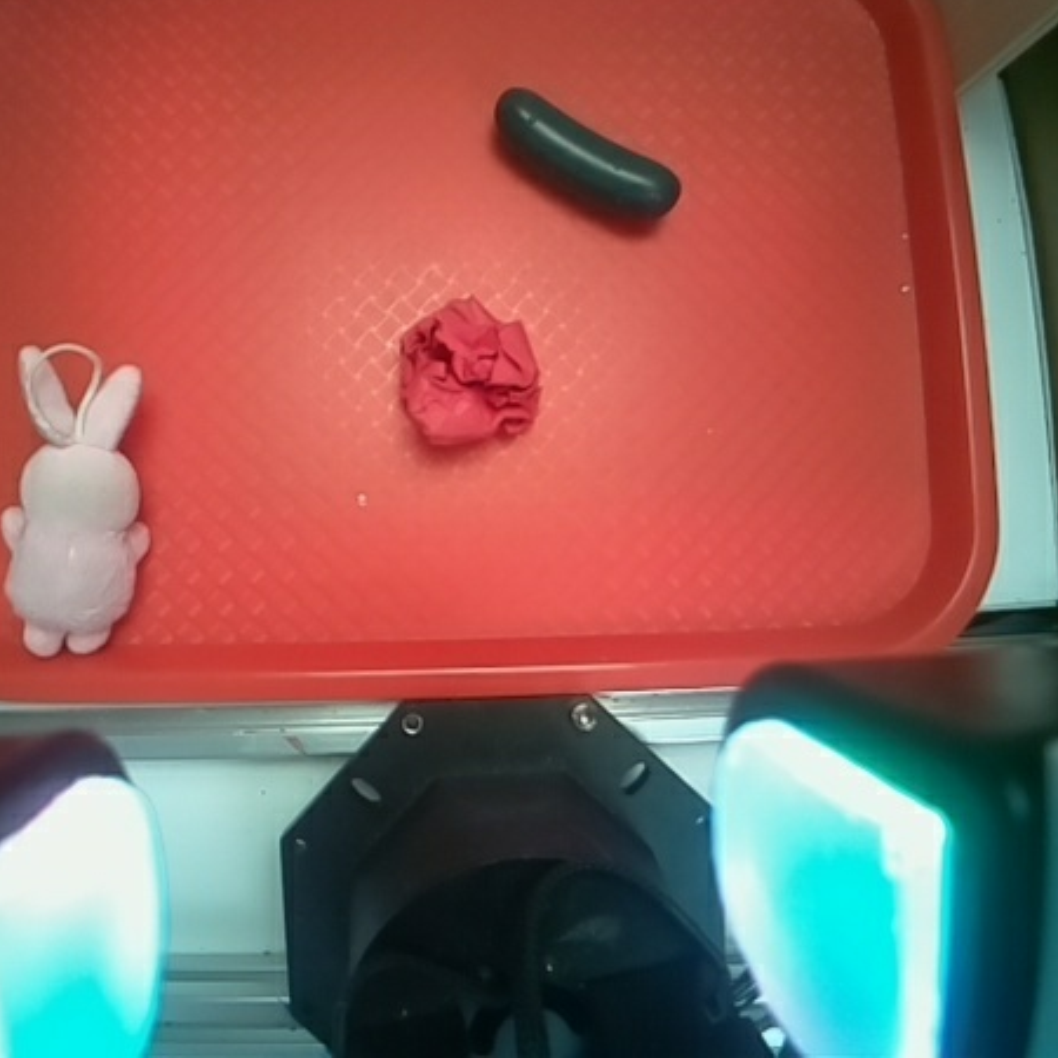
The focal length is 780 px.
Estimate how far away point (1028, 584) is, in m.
0.297
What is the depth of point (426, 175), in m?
0.291
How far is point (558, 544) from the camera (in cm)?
28.6
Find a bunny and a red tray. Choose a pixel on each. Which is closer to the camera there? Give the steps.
Bunny: at (76, 518), depth ≈ 24.9 cm
Red tray: at (788, 518), depth ≈ 28.8 cm
Compare the depths: 24.9 < 28.8
Answer: bunny
